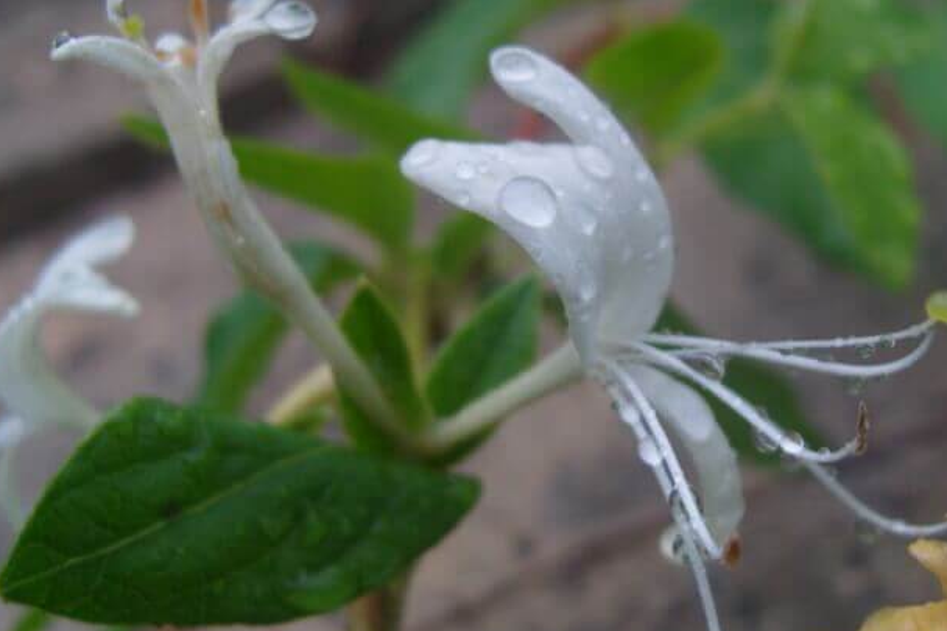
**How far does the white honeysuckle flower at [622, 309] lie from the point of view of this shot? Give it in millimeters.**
112 millimeters

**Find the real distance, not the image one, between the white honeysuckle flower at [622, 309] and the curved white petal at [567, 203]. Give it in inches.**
0.4 inches

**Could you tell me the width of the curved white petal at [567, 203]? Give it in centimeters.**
0.8 centimeters

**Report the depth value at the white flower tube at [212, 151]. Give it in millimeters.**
108 millimeters

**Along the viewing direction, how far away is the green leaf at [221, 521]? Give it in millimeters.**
110 millimeters

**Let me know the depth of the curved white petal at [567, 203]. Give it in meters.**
0.106 meters

